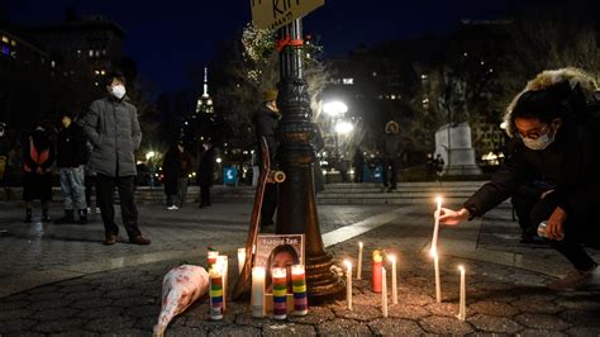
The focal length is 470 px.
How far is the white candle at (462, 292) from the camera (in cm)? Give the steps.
Endpoints: (461, 264), (461, 320)
True size ≈ 34.5 cm
Apparent size = 320 - 264 = 56 px
Distance = focal length * true size / apparent size = 470 * 34.5 / 56 = 289.6 cm
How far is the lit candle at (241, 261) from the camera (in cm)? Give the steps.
Endpoints: (239, 247), (240, 273)
True size ≈ 19.4 cm
Apparent size = sqrt((240 - 239)^2 + (273 - 247)^2) = 26 px
Distance = focal length * true size / apparent size = 470 * 19.4 / 26 = 350.7 cm
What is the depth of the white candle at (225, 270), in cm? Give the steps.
Endpoints: (224, 254), (223, 311)
True size ≈ 39.4 cm
Apparent size = sqrt((224 - 223)^2 + (311 - 254)^2) = 57 px
Distance = focal length * true size / apparent size = 470 * 39.4 / 57 = 324.9 cm
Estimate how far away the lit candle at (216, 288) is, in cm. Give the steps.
Endpoints: (216, 263), (217, 320)
True size ≈ 35.6 cm
Apparent size = sqrt((217 - 216)^2 + (320 - 263)^2) = 57 px
Distance = focal length * true size / apparent size = 470 * 35.6 / 57 = 293.5 cm
